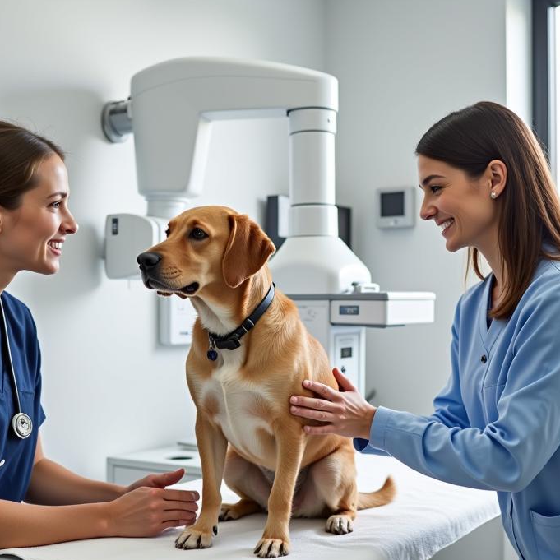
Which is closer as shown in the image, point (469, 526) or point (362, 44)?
point (469, 526)

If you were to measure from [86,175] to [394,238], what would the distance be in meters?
1.31

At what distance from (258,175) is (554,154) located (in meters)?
1.09

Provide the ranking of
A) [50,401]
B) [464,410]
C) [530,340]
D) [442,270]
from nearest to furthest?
[530,340] → [464,410] → [50,401] → [442,270]

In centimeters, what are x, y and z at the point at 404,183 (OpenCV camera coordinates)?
(47, -36, 345)

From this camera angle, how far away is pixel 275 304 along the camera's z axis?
57.8 inches

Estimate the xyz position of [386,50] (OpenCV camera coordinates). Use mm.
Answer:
(399, -862, 3513)

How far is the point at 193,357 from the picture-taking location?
1454 mm

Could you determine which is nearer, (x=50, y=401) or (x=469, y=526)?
(x=469, y=526)

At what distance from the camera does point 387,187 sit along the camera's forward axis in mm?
3469

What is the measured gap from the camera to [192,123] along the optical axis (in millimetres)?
2478

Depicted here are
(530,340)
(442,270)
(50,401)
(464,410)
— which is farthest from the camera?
(442,270)

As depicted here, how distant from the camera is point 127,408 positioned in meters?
2.75

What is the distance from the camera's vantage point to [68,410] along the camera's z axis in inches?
100

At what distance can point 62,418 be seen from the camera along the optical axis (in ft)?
8.28

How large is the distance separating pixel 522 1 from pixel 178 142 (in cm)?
158

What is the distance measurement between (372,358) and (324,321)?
3.40ft

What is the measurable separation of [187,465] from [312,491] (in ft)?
3.30

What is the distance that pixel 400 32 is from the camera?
348 cm

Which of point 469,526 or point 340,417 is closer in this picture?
point 340,417

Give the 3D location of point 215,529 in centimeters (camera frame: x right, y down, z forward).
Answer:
(-10, 39, 142)

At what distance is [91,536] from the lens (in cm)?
139

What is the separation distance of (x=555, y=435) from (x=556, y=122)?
2.43 m
